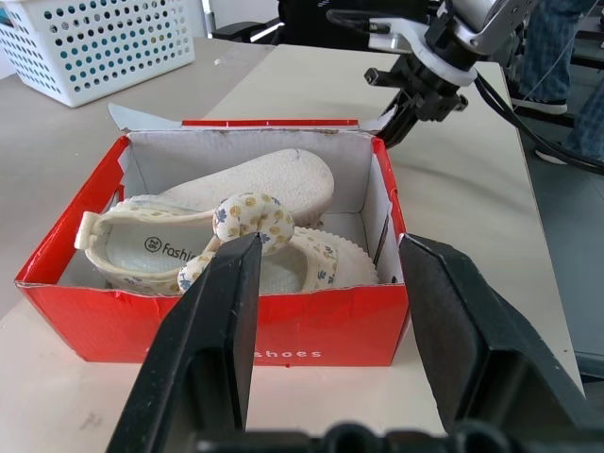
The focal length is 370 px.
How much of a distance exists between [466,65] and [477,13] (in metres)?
0.036

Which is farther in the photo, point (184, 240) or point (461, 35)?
point (461, 35)

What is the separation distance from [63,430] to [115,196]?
0.448 ft

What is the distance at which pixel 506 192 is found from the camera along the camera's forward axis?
0.327m

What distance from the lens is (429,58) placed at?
0.898ft

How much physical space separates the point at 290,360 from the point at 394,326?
62 mm

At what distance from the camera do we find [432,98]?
0.956 feet

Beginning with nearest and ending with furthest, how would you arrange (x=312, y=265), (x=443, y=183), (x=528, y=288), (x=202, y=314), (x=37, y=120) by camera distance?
1. (x=202, y=314)
2. (x=312, y=265)
3. (x=528, y=288)
4. (x=443, y=183)
5. (x=37, y=120)

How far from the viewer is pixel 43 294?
166 mm

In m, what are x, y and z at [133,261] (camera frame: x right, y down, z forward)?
(-0.085, 0.017, 0.187)

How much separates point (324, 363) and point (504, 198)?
0.742 ft

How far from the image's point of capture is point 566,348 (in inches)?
8.53

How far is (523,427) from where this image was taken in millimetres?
63

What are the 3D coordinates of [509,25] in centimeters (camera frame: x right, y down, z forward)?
(14.4, -14.1, 25.3)

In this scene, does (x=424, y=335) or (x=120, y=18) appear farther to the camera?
(x=120, y=18)

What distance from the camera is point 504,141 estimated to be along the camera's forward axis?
0.396 meters

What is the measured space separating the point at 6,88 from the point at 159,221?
508mm

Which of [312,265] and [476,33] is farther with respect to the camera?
[476,33]

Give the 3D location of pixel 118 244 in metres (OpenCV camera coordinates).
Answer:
(-0.091, 0.008, 0.184)

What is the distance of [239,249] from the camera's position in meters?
0.084

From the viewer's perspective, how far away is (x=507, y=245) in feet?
0.920

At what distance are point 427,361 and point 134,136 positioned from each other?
9.75 inches

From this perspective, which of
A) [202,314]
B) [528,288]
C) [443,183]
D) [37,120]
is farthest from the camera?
[37,120]
